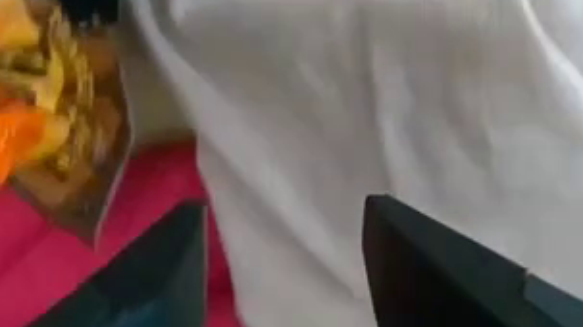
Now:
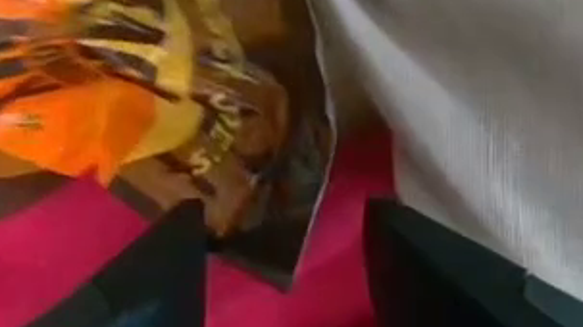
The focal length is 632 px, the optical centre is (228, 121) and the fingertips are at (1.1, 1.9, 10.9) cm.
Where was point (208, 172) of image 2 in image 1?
[68, 169]
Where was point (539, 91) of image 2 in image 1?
[274, 92]
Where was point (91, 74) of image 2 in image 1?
[1, 99]
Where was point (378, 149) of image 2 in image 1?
[179, 143]
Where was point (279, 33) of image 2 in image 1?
[111, 69]
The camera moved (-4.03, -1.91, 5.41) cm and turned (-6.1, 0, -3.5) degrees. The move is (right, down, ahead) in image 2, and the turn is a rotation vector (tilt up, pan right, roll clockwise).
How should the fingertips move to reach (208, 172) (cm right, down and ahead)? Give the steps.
Match in image 1: (68, 169)
Lens distortion: small
With the camera's turn undone = (68, 169) rotated by (6.1, 0, 3.5) degrees = (68, 92)
Disparity in x = 68 - 208 = -140 px
Pixels from centre = 68 - 228 = -160 px
Depth = (focal length · move right - pixels from centre · move ahead) / disparity = (632 · (-4.03) - (-160) · 5.41) / (-140) = (-2546.96 - (-865.6)) / (-140) = -1681.36 / (-140) = 12.0 cm
Right of the camera = (x - centre x) · depth / focal length = (208 - 228) · 12.0 / 632 = -0.4 cm
Down from the camera = (y - centre y) · depth / focal length = (172 - 121) · 12.0 / 632 = 1.0 cm
Offset = (right, down, depth) - fingertips = (-0.4, 1.0, 12.0) - (1.1, 1.9, 10.9) = (-1.5, -0.9, 1.1) cm
Would the fingertips close on that exact spot? maybe
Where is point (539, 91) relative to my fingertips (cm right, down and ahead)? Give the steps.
Match in image 1: (274, 92)
Lens distortion: small
With the camera's turn undone = (274, 92) rotated by (6.1, 0, 3.5) degrees = (278, 27)
Disparity in x = 278 - 539 = -261 px
Pixels from centre = 278 - 228 = 50 px
Depth = (focal length · move right - pixels from centre · move ahead) / disparity = (632 · (-4.03) - 50 · 5.41) / (-261) = (-2546.96 - 270.5) / (-261) = -2817.46 / (-261) = 10.8 cm
Right of the camera = (x - centre x) · depth / focal length = (539 - 228) · 10.8 / 632 = 5.3 cm
Down from the camera = (y - centre y) · depth / focal length = (91 - 121) · 10.8 / 632 = -0.5 cm
Offset = (right, down, depth) - fingertips = (5.3, -0.5, 10.8) - (1.1, 1.9, 10.9) = (4.2, -2.4, -0.1) cm
Would the fingertips close on that exact spot? no
